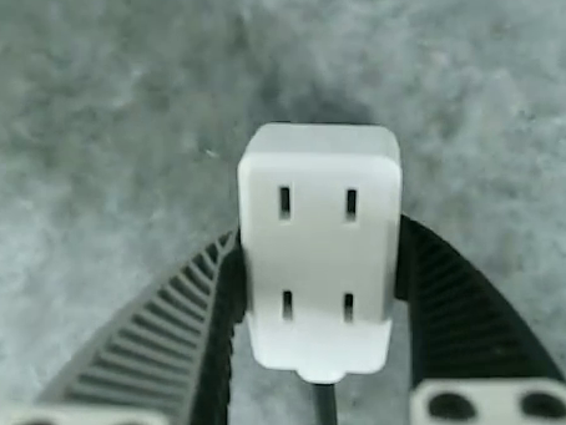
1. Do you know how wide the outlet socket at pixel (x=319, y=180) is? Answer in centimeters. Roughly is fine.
3 cm
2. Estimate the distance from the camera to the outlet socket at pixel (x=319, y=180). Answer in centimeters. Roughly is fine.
10 cm
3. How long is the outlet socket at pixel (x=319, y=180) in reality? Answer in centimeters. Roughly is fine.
6 cm
